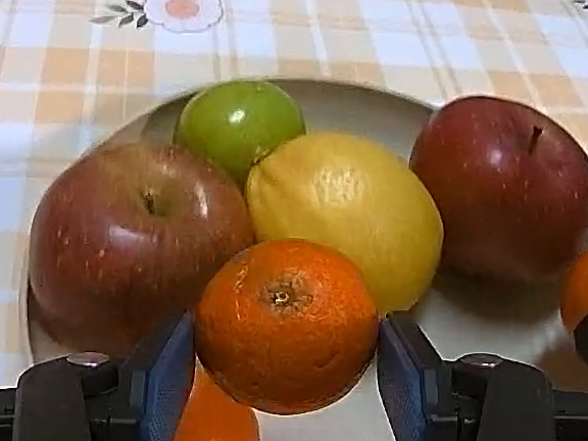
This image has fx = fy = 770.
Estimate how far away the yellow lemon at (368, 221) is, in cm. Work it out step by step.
Physical span ≈ 6.3 cm
Edge pixels: (262, 158), (438, 263)
Span in the image = sqrt((438 - 262)^2 + (263 - 158)^2) = 205 px
Depth = focal length * physical span / span in the image = 770 * 6.3 / 205 = 23.7 cm
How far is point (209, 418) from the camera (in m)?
0.188
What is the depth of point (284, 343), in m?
0.139
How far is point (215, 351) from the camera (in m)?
0.144
